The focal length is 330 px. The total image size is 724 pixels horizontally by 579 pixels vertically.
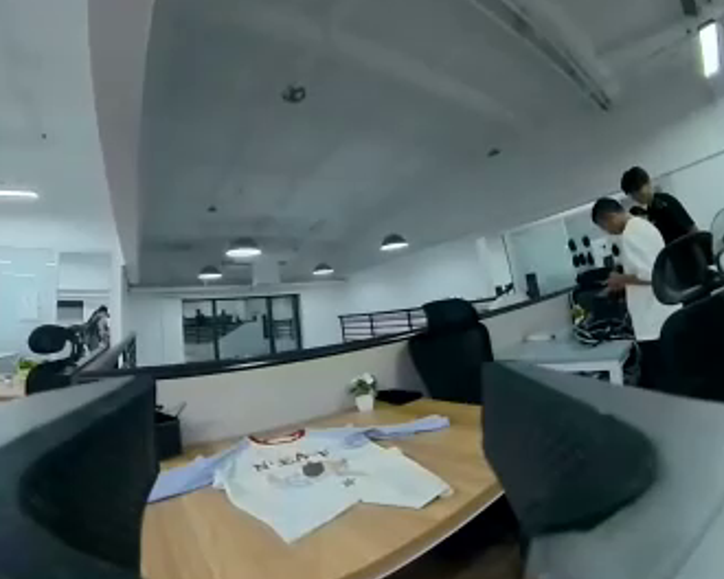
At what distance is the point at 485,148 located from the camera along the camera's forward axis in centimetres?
524.4

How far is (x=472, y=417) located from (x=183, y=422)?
977 millimetres

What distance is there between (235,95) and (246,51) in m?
0.64

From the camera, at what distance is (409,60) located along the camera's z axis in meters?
3.00

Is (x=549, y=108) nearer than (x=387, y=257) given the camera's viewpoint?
Yes

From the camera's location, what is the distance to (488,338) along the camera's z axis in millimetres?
1825

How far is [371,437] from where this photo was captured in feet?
3.49

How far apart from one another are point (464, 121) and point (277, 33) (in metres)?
3.02

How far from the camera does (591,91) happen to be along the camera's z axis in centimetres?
370.4

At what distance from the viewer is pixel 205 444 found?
41.90 inches

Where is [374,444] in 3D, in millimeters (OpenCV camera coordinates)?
(41, 464, 991)

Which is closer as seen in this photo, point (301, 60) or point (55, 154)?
point (301, 60)

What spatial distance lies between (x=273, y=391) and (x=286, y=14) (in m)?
2.89

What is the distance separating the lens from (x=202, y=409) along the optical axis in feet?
3.65

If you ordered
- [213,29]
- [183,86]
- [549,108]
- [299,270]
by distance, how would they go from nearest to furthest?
[213,29]
[183,86]
[549,108]
[299,270]

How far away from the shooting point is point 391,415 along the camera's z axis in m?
1.28

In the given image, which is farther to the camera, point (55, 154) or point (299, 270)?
point (299, 270)

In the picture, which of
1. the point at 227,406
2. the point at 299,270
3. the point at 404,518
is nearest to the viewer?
the point at 404,518

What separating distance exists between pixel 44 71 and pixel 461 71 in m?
4.72

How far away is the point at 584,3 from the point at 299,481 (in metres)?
4.19

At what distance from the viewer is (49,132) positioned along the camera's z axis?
9.584 feet

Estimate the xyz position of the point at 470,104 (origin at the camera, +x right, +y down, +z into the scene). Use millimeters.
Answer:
(1536, -2433, 3954)

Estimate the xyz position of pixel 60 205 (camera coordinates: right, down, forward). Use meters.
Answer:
(-4.887, -1.141, 4.000)
